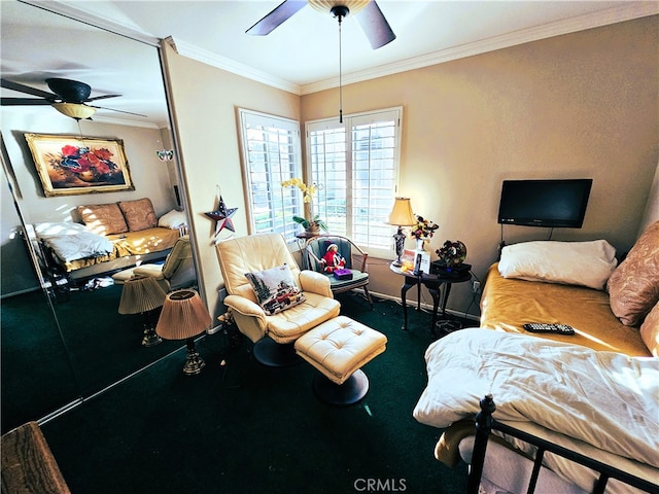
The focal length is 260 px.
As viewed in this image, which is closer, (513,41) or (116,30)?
(116,30)

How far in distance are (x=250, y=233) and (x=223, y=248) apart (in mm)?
580

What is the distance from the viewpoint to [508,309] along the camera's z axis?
167cm

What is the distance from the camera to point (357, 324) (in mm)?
1978

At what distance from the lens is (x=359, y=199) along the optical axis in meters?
3.12

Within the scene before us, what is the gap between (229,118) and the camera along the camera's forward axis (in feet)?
8.27

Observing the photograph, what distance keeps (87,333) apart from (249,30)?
2291 millimetres

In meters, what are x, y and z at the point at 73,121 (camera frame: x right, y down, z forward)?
(-1.61, -0.78, 1.65)

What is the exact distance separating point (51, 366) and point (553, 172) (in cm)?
399

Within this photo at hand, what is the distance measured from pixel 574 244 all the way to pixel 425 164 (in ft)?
4.58

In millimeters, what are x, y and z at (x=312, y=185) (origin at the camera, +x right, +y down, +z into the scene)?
(-220, -795, 3412)

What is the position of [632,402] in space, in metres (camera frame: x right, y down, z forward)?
(0.94, 0.48, 0.81)

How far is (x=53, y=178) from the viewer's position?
1614 mm

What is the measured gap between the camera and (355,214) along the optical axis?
321cm

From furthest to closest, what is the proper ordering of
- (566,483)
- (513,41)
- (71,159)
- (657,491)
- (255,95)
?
(255,95)
(513,41)
(71,159)
(566,483)
(657,491)

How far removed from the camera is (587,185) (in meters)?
2.00

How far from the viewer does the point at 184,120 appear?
2174 millimetres

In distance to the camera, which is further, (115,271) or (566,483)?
(115,271)

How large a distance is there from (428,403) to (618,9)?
111 inches

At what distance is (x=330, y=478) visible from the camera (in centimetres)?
134

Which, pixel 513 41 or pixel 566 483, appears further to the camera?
pixel 513 41

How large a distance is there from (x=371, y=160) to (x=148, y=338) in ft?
8.97

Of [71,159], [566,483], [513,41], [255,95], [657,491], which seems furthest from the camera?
[255,95]
